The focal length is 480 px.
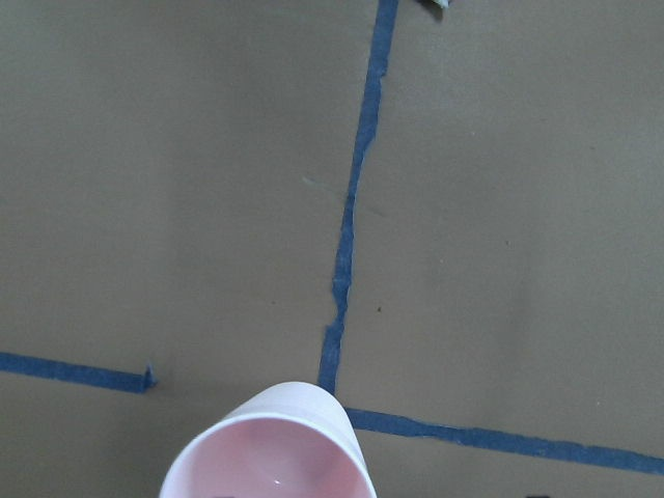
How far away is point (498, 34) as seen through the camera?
0.835 ft

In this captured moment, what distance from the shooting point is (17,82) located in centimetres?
25.8

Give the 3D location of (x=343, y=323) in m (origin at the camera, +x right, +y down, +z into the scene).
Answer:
(0.006, 0.040, 0.251)

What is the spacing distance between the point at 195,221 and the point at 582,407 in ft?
0.734

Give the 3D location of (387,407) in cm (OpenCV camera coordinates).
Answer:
(2.8, 8.3, 24.9)

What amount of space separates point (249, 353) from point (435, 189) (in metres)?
0.130

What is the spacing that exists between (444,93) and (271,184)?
10.3 centimetres

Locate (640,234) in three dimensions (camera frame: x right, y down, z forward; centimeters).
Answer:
(16.0, -0.6, 25.0)

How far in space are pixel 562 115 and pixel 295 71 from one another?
0.470 feet

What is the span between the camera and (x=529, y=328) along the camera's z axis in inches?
9.82

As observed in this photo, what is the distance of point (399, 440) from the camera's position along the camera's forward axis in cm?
24.9

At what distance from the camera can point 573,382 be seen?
0.248 metres

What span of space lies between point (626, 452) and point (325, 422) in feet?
0.554

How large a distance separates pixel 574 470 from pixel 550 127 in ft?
0.587

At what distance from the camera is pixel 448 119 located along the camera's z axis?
25.3 centimetres

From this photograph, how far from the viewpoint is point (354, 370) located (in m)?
0.250

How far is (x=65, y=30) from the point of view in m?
0.259

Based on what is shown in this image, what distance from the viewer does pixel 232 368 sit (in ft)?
0.825
